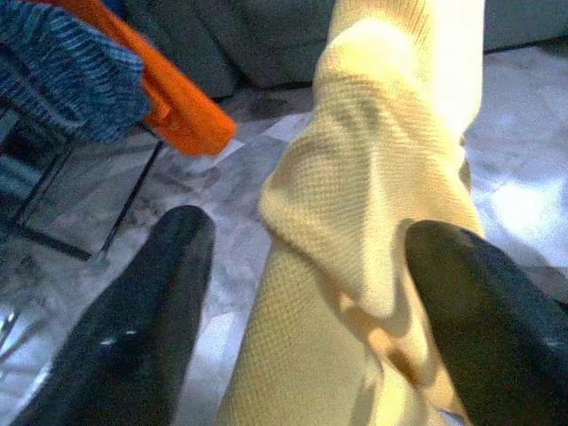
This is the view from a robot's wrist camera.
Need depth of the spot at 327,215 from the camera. roughly 8.4cm
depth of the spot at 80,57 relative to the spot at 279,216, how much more roughly 64.8cm
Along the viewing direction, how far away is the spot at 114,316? roughly 5.9cm
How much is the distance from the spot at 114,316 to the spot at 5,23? roughly 89.3cm
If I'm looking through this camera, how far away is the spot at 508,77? roughly 94.8cm
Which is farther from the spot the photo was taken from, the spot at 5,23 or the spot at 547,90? the spot at 547,90
